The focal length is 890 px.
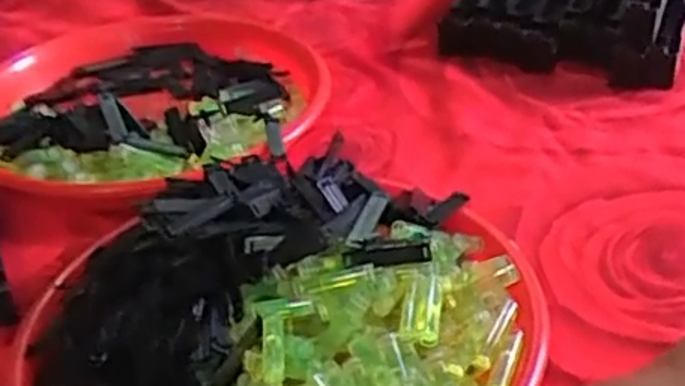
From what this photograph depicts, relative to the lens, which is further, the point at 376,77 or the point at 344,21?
the point at 344,21

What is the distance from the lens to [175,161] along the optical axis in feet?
1.853

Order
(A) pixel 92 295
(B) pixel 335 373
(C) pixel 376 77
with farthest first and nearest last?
(C) pixel 376 77 → (A) pixel 92 295 → (B) pixel 335 373

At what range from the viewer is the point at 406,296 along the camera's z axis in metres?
0.443

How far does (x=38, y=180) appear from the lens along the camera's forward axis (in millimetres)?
561

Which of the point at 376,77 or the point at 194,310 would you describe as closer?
the point at 194,310

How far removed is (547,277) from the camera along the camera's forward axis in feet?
1.647

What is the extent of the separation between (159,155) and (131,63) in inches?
7.15

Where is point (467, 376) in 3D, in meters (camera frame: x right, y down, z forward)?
(0.059, 0.086, 0.409)

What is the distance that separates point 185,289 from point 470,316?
5.44 inches

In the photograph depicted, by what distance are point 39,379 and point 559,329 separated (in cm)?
25.9

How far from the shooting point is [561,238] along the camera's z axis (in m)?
0.528

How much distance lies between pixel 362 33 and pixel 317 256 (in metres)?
0.367

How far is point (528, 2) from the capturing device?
79.1 cm

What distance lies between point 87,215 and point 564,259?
29.0 cm

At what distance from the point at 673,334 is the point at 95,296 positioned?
0.297 m

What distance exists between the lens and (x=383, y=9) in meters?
0.811

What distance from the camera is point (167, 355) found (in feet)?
1.321

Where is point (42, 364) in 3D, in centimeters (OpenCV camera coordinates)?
(-14.1, 8.2, 43.8)

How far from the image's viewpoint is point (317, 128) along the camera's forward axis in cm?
65.3

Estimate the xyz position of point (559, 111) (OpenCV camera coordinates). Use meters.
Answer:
(0.164, -0.061, 0.659)

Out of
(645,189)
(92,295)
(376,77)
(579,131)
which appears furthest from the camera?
(376,77)

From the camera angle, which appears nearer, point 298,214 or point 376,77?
point 298,214
